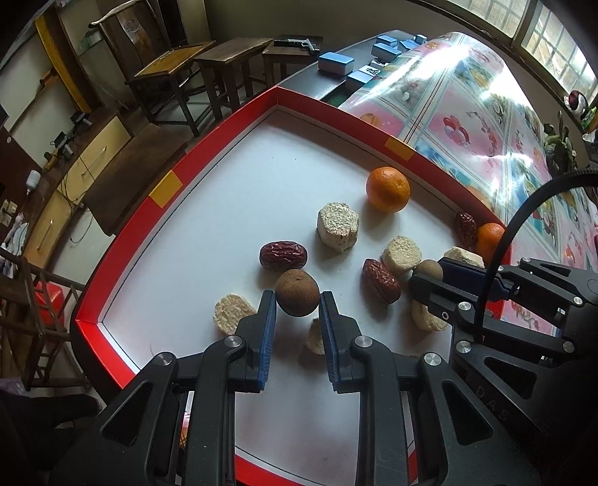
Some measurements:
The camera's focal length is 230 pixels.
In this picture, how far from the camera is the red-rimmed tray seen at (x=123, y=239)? 12.6 centimeters
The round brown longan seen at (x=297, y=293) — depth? 11.4 centimeters
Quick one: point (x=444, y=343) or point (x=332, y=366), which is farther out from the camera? Point (x=444, y=343)
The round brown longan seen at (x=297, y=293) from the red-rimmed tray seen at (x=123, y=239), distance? 12.3 centimeters
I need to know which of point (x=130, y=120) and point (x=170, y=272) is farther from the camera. Point (x=130, y=120)
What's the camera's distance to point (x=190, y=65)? 83.8 centimeters
